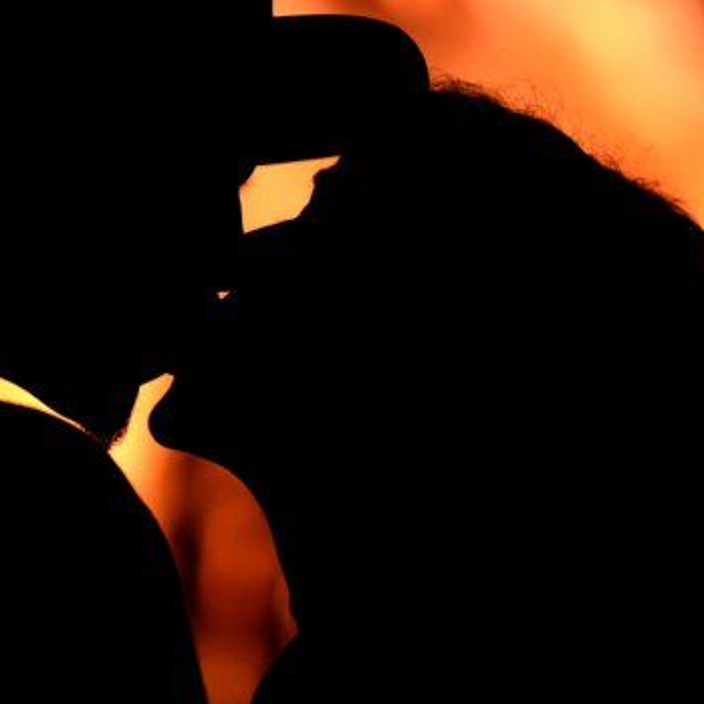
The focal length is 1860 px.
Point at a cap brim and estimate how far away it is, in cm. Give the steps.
Position in the image: (327, 83)
Opposite edges: (247, 128), (410, 37)
Apparent size = √((410 - 247)² + (128 - 37)²) = 187 px
Actual size ≈ 7.9 cm
Depth = focal length × actual size / apparent size = 1860 × 7.9 / 187 = 78.6 cm
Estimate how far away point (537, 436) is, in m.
0.778
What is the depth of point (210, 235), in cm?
79.0
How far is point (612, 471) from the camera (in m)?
0.768
